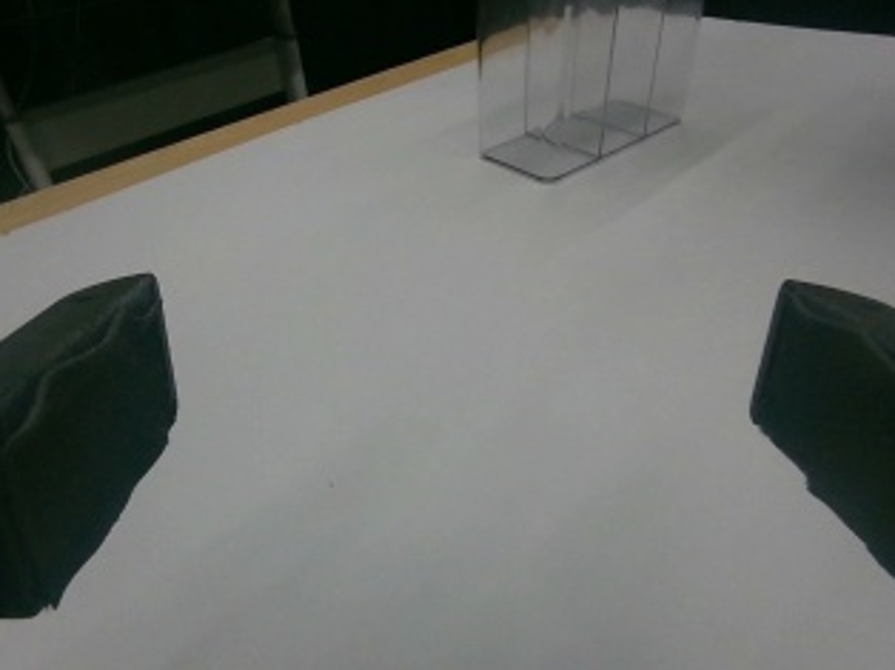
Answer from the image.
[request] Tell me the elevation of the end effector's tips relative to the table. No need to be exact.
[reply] The drop is 3 inches.
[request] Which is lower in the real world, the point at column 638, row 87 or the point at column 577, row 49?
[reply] It's the point at column 638, row 87.
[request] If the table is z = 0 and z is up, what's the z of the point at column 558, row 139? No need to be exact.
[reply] Its height is 1 inch.
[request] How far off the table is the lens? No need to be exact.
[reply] It's 6 inches up.
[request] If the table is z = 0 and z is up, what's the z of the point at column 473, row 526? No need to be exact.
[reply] It's 0 inches up.
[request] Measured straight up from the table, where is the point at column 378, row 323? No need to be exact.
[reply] It's 0 inches up.
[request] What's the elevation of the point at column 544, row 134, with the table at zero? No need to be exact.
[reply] It's 1 inch up.
